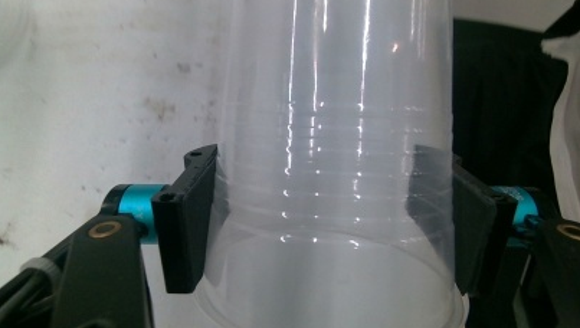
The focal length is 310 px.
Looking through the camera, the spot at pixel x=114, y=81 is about 7.8 in away.
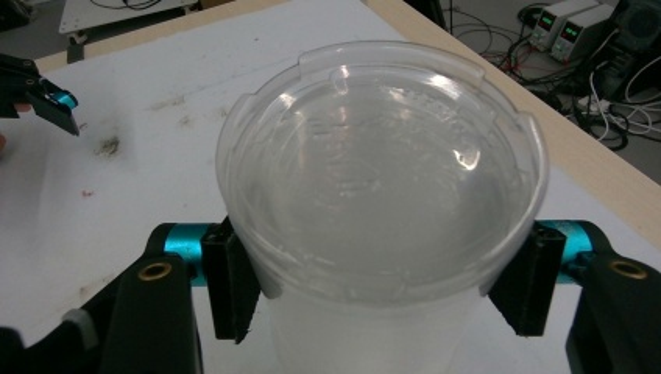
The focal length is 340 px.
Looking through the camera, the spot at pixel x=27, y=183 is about 12.0 in away.
